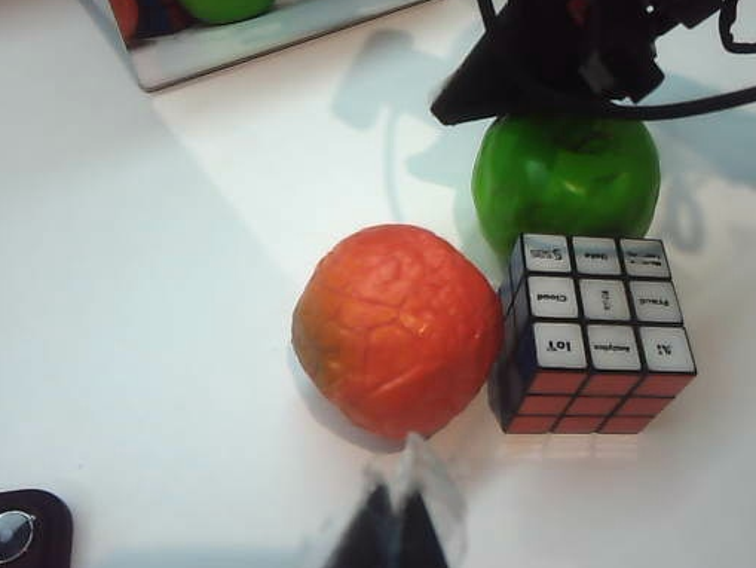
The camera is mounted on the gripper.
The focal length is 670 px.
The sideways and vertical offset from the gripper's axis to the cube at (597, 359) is 54 millimeters to the right and 64 millimeters down.
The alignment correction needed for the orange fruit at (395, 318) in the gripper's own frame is 12 millimeters to the left and 43 millimeters down.
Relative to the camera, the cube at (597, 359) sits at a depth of 226 millimeters.
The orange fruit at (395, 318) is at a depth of 211 millimeters.
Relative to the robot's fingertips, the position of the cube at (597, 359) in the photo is higher.
